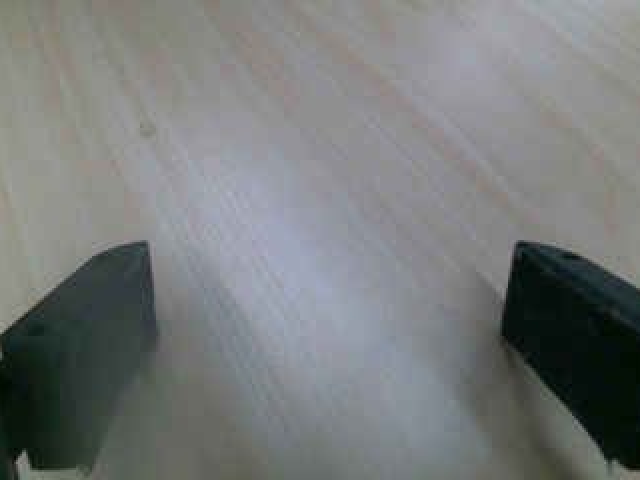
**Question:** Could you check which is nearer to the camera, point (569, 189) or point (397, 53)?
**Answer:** point (569, 189)

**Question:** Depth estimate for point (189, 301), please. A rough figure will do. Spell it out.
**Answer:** ten centimetres

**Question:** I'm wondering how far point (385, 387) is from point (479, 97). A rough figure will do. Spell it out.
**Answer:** ten centimetres

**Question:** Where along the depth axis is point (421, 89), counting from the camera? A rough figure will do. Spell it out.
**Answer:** fourteen centimetres

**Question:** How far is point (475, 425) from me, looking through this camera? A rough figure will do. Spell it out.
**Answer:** nine centimetres

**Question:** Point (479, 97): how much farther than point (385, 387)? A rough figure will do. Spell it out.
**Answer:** four centimetres

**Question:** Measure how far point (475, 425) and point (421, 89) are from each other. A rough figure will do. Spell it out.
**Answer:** ten centimetres

